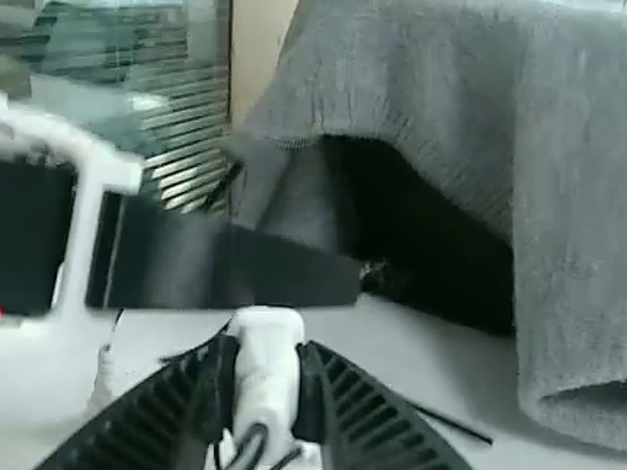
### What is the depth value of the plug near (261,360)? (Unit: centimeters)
12.3 centimeters

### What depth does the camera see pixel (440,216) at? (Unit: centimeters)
50.8 centimeters

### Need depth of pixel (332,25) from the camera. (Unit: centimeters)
47.1 centimeters

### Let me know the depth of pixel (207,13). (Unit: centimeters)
127.6 centimeters

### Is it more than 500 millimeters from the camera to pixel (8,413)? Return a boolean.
false

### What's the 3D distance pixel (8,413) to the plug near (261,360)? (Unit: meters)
0.307 meters

